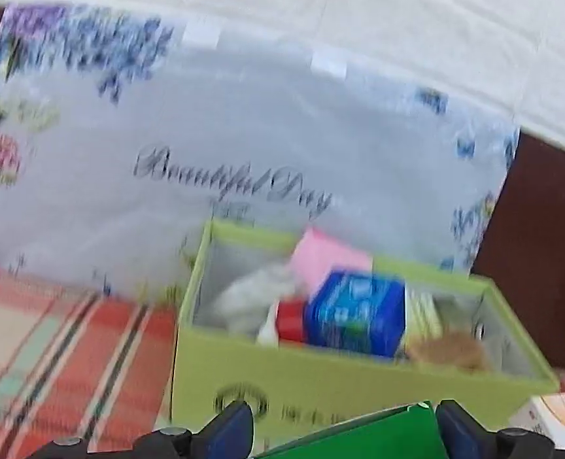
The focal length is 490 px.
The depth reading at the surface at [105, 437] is 11.2 in.
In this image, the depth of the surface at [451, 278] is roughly 17.3 in.
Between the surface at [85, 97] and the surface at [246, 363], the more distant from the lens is the surface at [85, 97].
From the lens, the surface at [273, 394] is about 11.7 in away.
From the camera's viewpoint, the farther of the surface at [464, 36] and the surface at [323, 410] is the surface at [464, 36].
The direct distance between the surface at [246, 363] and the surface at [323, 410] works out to 2.5 in.
